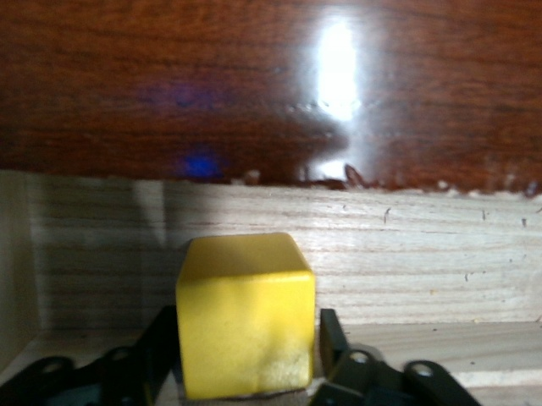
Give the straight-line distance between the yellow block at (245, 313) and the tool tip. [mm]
Around 51 mm
